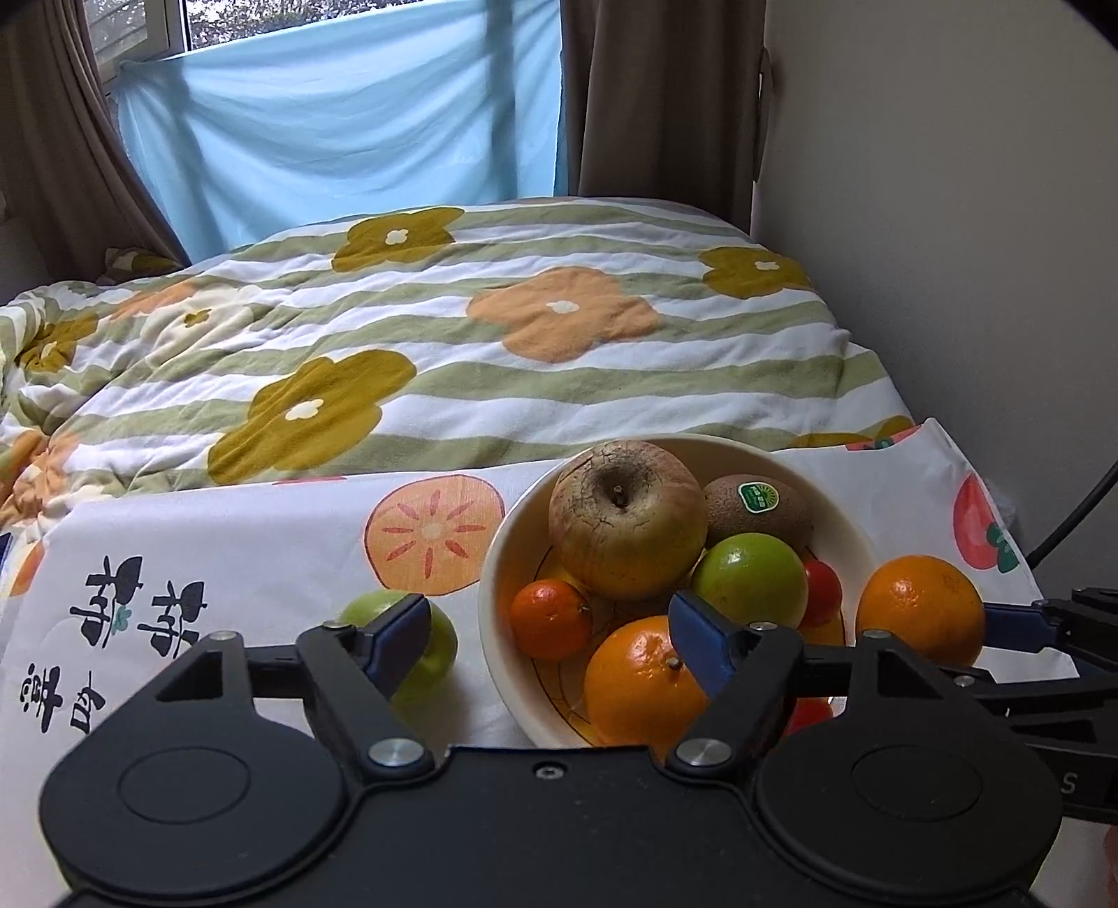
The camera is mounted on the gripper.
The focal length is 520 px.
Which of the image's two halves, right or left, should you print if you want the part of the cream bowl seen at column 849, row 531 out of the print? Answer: Left
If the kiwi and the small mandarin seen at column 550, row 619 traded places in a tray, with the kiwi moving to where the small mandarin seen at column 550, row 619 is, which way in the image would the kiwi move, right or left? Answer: Left
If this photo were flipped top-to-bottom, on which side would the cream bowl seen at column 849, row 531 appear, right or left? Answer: Right
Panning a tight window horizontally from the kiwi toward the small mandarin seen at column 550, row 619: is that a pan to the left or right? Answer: Left
